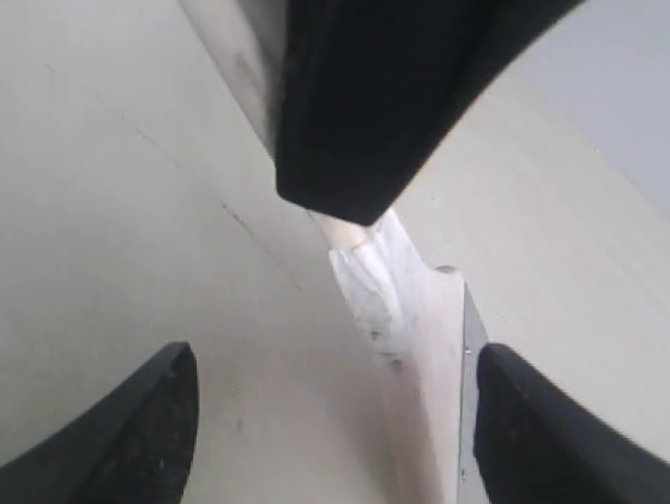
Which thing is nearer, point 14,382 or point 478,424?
point 478,424

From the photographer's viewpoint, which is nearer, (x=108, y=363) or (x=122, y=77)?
(x=108, y=363)

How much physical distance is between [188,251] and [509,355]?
0.18 m

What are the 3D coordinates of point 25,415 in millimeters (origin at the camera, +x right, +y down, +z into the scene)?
(-92, 48, 180)

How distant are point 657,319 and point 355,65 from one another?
0.34 metres

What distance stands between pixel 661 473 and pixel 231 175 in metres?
0.27

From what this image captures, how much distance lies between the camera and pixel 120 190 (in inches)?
10.78

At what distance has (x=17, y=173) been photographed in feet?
0.85

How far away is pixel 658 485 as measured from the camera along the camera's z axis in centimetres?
7.3

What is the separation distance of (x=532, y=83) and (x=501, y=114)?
5.50 inches

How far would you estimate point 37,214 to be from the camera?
244 mm

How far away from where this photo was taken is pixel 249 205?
0.980 feet

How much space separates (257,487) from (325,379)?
0.173 feet

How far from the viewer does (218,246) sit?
0.876 feet

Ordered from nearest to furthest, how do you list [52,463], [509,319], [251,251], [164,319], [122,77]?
1. [52,463]
2. [164,319]
3. [251,251]
4. [509,319]
5. [122,77]

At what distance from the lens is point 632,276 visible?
1.263 ft

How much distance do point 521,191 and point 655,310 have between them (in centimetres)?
11.8

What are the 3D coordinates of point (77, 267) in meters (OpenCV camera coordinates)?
(-0.100, 0.006, 0.230)

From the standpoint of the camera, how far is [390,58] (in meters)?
0.07

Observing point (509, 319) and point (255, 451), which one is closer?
point (255, 451)

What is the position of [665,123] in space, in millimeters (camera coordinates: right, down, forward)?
(273, -107, 487)

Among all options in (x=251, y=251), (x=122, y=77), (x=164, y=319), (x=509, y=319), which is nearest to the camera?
(x=164, y=319)

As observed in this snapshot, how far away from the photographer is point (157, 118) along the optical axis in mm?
332
